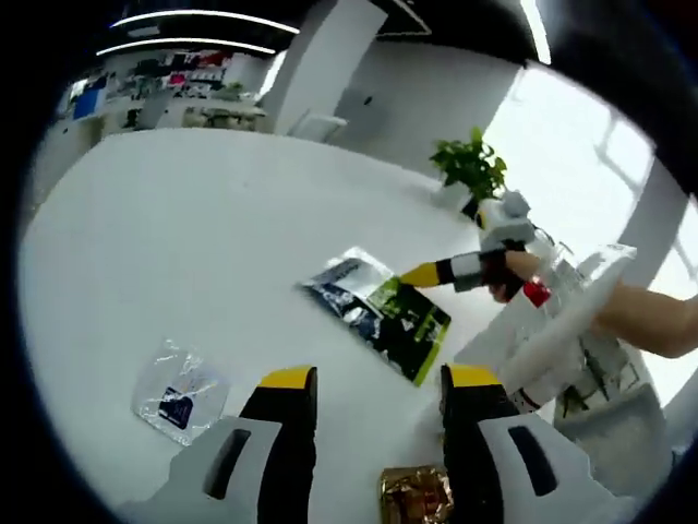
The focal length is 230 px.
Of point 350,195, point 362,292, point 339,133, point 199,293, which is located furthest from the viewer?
point 339,133

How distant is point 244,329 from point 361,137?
3035mm

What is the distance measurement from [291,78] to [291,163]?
208.8cm

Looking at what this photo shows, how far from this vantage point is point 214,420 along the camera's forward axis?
9.2cm

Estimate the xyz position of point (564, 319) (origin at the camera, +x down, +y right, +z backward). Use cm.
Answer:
(3.0, 11.3, -9.9)

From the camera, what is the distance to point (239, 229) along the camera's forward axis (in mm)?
241

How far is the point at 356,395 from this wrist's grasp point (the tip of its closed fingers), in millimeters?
55

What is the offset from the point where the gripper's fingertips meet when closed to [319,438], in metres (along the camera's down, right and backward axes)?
(0.059, -0.032, 0.007)

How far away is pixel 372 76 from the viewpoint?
2297mm

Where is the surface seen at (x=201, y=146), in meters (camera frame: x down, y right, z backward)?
(-0.309, -0.433, -0.403)

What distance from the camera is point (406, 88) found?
2138 millimetres

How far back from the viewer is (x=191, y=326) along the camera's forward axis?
0.426 ft

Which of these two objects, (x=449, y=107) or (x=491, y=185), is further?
(x=449, y=107)

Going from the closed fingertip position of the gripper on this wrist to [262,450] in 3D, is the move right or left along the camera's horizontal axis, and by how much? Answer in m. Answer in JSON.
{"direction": "left", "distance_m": 0.029}

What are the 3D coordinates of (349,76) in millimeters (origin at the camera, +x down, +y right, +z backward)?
(-2196, -259, -1962)

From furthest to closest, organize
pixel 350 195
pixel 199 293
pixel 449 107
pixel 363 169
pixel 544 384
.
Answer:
pixel 449 107
pixel 363 169
pixel 350 195
pixel 199 293
pixel 544 384

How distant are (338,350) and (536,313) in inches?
6.13

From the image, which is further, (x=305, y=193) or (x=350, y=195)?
(x=350, y=195)

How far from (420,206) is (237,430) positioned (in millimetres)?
730

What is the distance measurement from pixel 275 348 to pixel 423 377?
13.4 centimetres

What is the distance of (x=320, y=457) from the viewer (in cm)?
10.6

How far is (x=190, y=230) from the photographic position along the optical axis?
0.199 metres

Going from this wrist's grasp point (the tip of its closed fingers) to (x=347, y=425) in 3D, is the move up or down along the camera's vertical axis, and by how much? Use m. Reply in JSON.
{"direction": "down", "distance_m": 0.057}

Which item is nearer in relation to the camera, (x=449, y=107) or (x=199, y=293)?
(x=199, y=293)

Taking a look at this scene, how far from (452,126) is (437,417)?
260.2 cm

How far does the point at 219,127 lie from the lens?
97.41 inches

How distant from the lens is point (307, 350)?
0.168m
